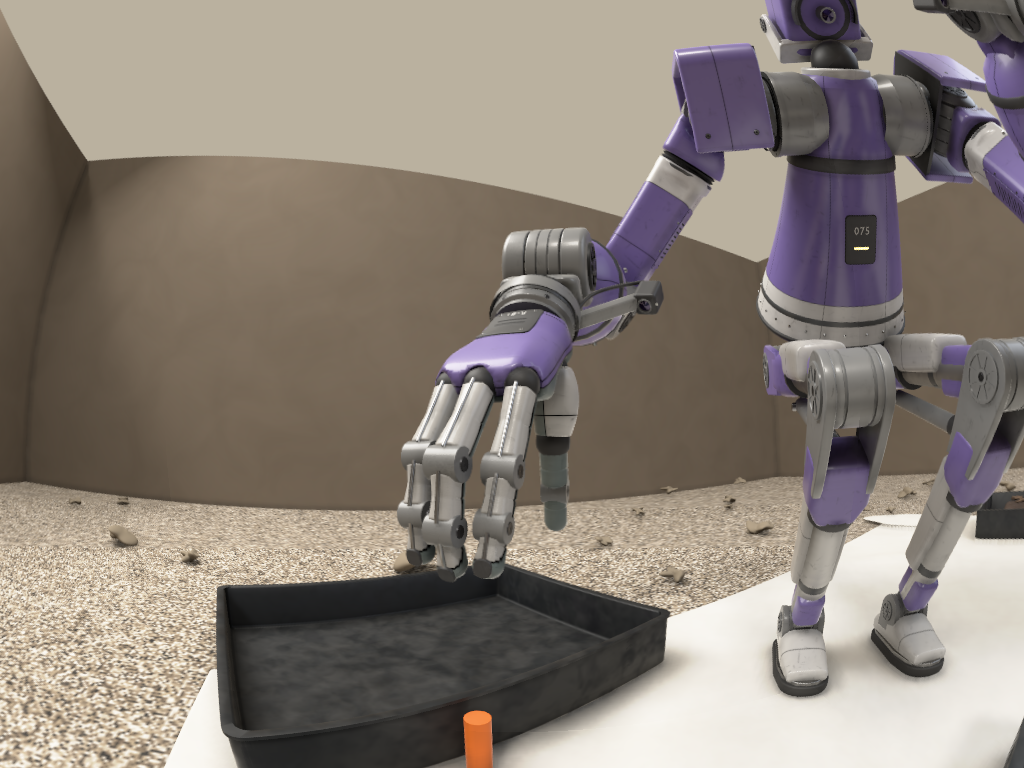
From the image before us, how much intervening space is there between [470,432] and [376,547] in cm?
146.8

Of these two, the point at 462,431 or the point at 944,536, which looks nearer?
the point at 462,431

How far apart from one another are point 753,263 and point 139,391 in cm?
525.2

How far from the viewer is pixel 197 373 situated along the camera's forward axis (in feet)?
6.809

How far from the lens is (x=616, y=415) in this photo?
3067mm

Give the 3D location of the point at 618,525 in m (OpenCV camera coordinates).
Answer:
(0.488, 0.649, 1.924)

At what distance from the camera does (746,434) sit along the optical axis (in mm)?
3597

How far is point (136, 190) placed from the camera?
1975 mm

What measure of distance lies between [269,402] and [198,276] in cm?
90.7

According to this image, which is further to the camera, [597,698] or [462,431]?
[597,698]

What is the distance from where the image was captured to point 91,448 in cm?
173.6

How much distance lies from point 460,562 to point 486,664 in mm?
559

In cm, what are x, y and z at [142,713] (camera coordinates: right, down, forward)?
(-46.6, 41.5, 30.4)

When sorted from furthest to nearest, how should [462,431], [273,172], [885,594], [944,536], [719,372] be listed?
1. [719,372]
2. [273,172]
3. [885,594]
4. [944,536]
5. [462,431]

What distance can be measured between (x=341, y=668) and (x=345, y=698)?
94mm

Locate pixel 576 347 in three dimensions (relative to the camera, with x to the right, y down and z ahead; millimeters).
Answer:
(443, -251, 3017)

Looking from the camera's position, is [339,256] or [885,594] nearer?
[885,594]

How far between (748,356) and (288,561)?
396.4cm

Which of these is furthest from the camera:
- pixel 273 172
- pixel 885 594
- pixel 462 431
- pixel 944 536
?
pixel 273 172

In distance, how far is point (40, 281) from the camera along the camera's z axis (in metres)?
1.585

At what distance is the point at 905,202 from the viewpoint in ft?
7.880

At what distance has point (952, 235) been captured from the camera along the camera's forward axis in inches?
80.33

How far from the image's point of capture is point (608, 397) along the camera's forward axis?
306.2cm
